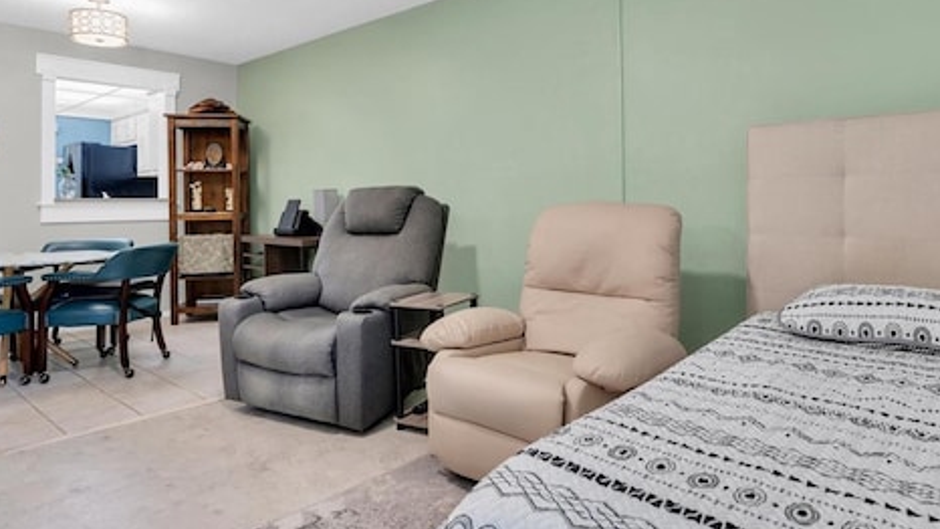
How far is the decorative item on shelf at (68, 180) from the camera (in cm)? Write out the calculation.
Edge pixels: (68, 153), (70, 200)
Physical size ≈ 40.9 cm
Size in pixels = √((70 − 68)² + (200 − 153)²) = 47 px
Focal length ≈ 580 px
Distance = focal length × physical size / size in pixels = 580 × 40.9 / 47 = 504.7 cm
